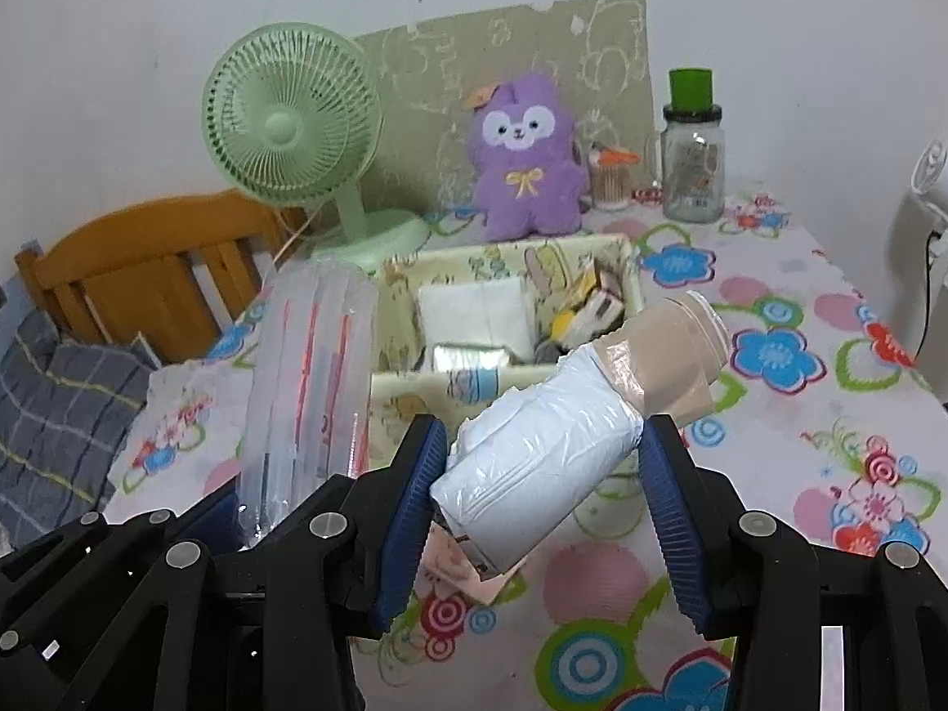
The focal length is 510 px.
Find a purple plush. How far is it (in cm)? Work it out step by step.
Pixel: (520, 137)
Endpoints: (472, 162), (571, 151)
Size in pixels = sqrt((571 - 472)^2 + (162 - 151)^2) = 100 px
Real size ≈ 12.7 cm
Distance from the camera = focal length * real size / size in pixels = 510 * 12.7 / 100 = 64.8 cm
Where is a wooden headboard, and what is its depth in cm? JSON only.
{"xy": [126, 262], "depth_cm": 77.4}
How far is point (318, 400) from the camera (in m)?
0.152
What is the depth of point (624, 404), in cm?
12.0
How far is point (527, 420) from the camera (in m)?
0.116
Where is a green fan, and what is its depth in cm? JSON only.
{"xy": [293, 108], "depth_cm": 45.2}
